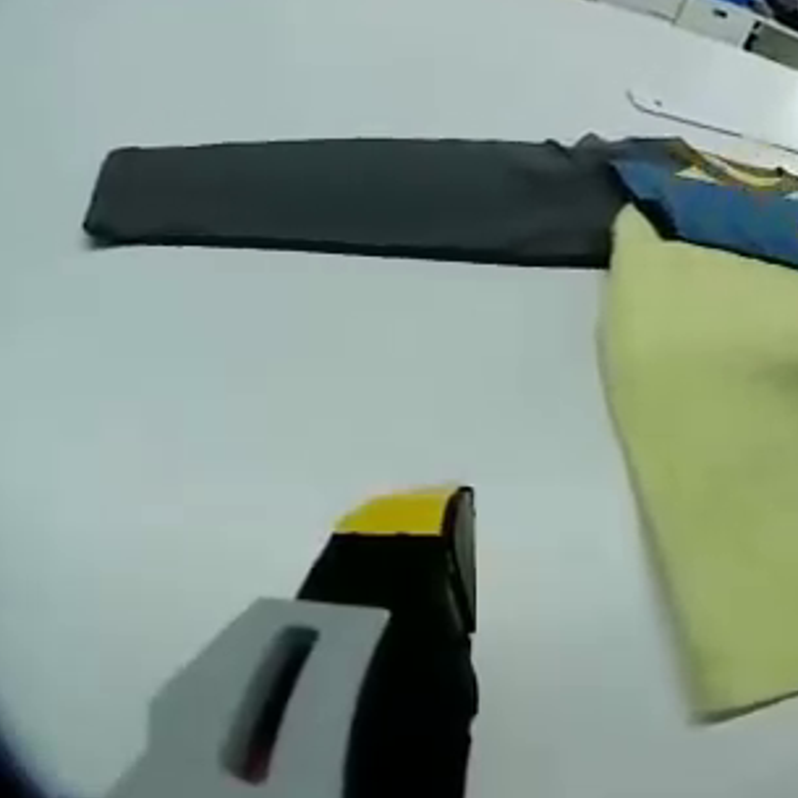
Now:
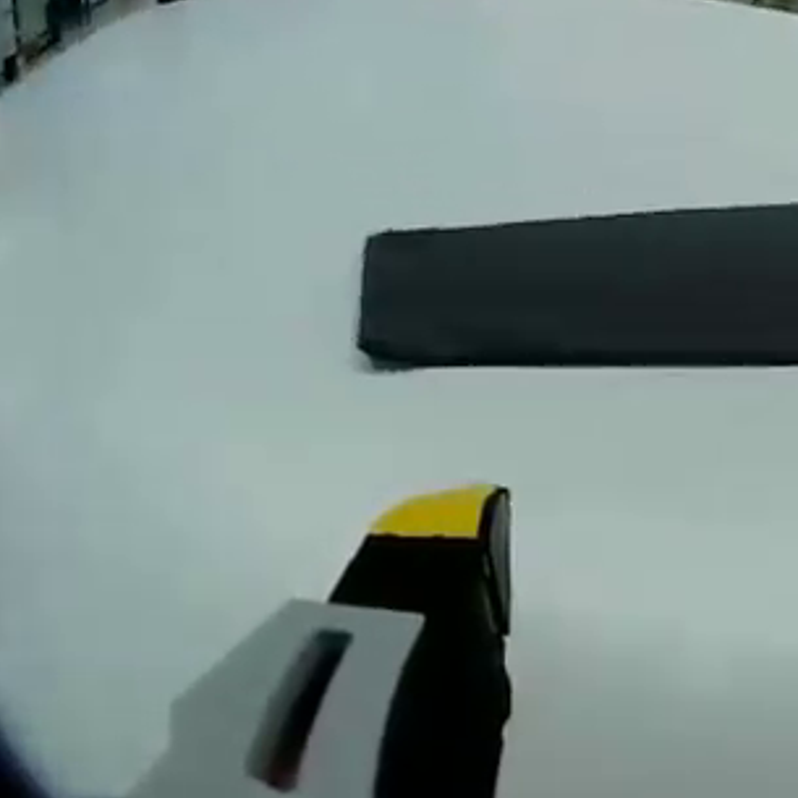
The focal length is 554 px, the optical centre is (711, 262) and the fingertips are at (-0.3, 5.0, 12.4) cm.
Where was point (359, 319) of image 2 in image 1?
[89, 207]
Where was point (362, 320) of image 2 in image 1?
[92, 208]
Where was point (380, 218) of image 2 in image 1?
[130, 137]
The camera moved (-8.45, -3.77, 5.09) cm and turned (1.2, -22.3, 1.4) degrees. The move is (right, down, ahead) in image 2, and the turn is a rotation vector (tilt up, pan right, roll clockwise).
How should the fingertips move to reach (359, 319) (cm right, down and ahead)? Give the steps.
In image 1: (89, 207)
Lens distortion: too large to triangulate
Estimated depth ~ 19.4 cm
Right of the camera ~ -14.5 cm
Down from the camera ~ 2.4 cm
From the fingertips = (right, down, depth) - fingertips = (-14.5, 2.4, 19.4) - (-0.3, 5.0, 12.4) = (-14.2, -2.6, 7.0) cm
Would closing now pinch that exact spot? no
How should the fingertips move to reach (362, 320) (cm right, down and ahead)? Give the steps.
In image 1: (92, 208)
Lens distortion: too large to triangulate
Estimated depth ~ 19.4 cm
Right of the camera ~ -14.3 cm
Down from the camera ~ 2.4 cm
From the fingertips = (right, down, depth) - fingertips = (-14.3, 2.4, 19.4) - (-0.3, 5.0, 12.4) = (-14.0, -2.6, 7.0) cm
Would closing now pinch that exact spot? no
